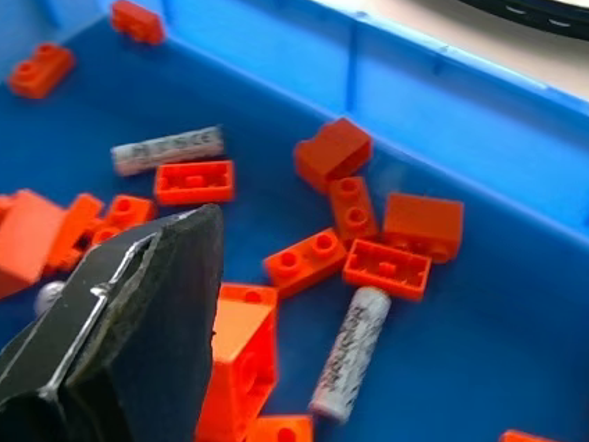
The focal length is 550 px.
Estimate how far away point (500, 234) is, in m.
0.21
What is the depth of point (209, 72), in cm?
26.3
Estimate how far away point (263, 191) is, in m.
0.22
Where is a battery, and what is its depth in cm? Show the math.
Position in the image: (346, 366)
Endpoints: (327, 415), (375, 288)
Apparent span = √((375 − 327)² + (415 − 288)²) = 136 px
Actual span ≈ 4.3 cm
Depth = focal length × actual span / apparent span = 550 × 4.3 / 136 = 17.4 cm
